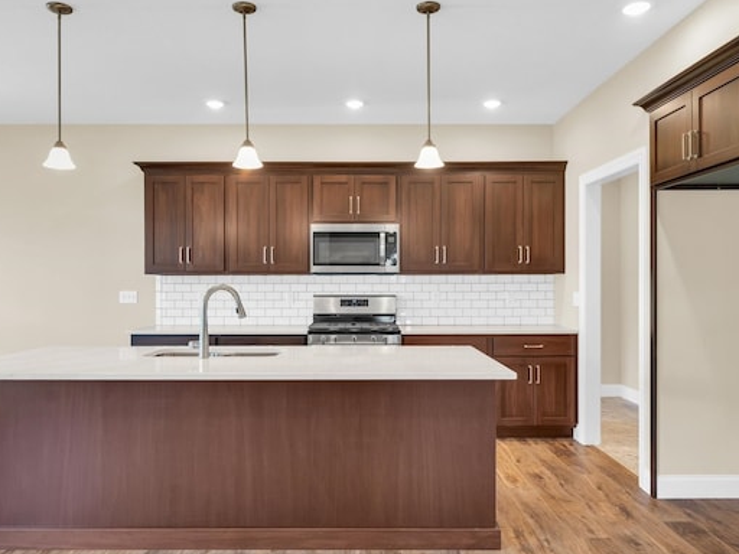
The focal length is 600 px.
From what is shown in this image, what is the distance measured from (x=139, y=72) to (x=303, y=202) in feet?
5.36

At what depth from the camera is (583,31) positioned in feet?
11.4

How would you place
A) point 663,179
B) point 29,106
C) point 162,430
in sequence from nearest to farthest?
point 162,430, point 663,179, point 29,106

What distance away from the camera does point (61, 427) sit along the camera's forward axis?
2.75 metres

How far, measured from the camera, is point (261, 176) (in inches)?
198

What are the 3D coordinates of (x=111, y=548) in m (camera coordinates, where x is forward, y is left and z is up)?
(2.75, 1.20, -1.27)

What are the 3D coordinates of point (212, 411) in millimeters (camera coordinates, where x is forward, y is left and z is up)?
(2779, 733, -631)

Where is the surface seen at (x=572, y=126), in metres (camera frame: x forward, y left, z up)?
(4.99, -1.67, 1.24)

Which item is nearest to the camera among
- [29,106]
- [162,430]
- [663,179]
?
[162,430]

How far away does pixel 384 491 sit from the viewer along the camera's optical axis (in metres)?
2.80

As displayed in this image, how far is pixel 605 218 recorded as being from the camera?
21.4ft

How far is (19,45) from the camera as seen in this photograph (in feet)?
11.6

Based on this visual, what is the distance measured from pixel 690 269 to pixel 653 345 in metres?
0.49

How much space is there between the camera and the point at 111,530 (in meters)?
2.76

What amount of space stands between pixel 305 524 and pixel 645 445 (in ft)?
7.10

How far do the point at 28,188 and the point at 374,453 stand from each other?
4259 mm

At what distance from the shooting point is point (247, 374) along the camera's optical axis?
98.5 inches

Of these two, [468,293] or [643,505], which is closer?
[643,505]

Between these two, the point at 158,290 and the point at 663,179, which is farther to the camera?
the point at 158,290

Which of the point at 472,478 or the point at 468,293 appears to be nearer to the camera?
the point at 472,478

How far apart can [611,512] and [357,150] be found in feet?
11.5

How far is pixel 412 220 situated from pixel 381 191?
35cm

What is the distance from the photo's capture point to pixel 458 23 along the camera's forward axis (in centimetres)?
336
